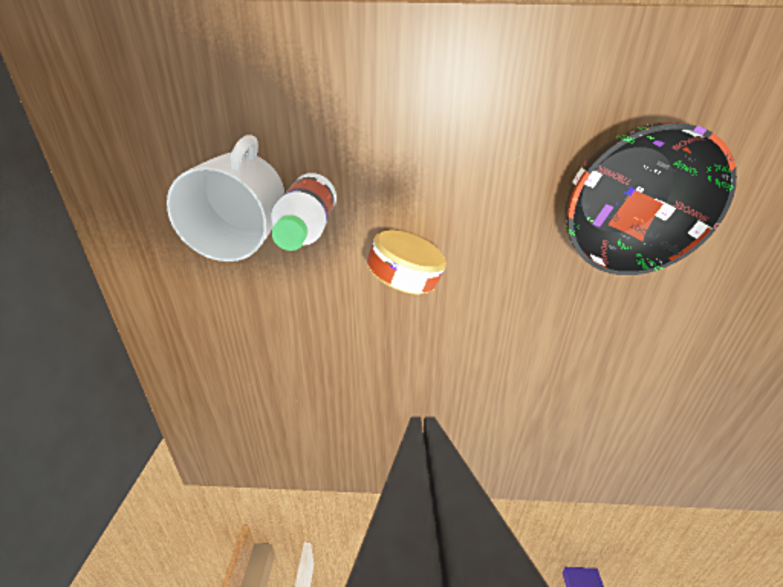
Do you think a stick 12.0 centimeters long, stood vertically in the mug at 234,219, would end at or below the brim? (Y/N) N
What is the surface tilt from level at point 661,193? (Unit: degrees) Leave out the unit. 1
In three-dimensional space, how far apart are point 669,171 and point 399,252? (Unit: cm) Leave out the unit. 29.7
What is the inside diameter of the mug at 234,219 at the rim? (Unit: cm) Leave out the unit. 9.1
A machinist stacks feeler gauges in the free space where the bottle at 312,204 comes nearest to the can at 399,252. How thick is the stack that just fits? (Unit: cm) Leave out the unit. 5.3
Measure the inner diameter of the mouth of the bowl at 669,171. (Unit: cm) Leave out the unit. 14.4
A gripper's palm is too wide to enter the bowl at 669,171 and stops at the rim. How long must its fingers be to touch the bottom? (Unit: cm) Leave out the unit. 4.8
